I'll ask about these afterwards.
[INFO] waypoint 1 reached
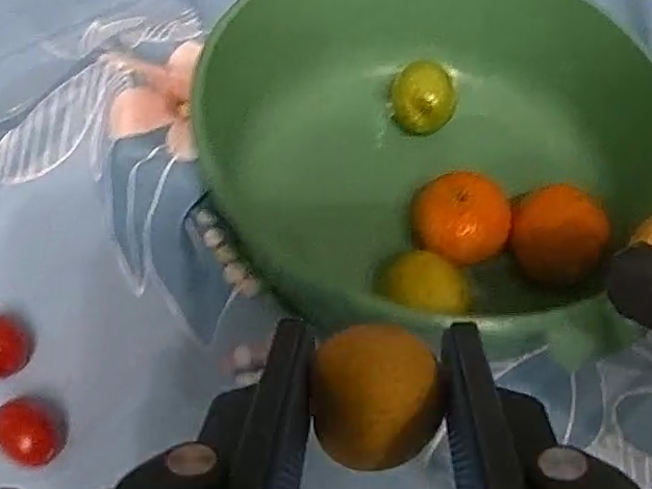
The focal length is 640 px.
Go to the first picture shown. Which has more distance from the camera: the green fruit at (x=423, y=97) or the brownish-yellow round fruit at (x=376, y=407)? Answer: the green fruit
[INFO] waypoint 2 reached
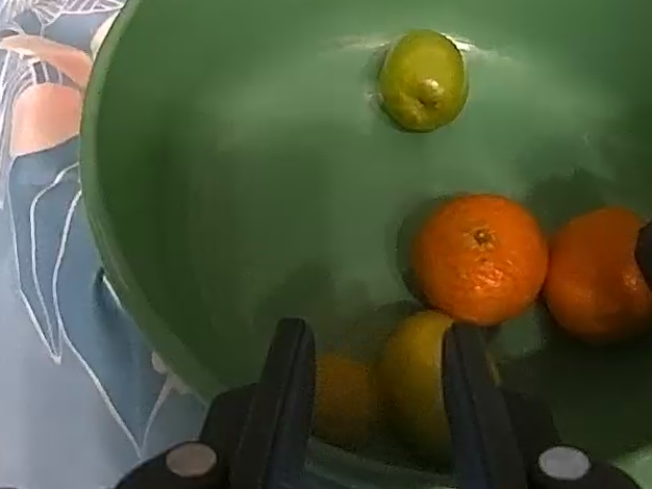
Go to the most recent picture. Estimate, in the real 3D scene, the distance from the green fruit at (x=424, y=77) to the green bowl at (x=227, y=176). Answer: 7.8 cm
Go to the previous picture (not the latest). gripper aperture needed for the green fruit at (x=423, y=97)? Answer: 3.4 cm
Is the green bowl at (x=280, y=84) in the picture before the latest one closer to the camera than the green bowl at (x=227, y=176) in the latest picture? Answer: no
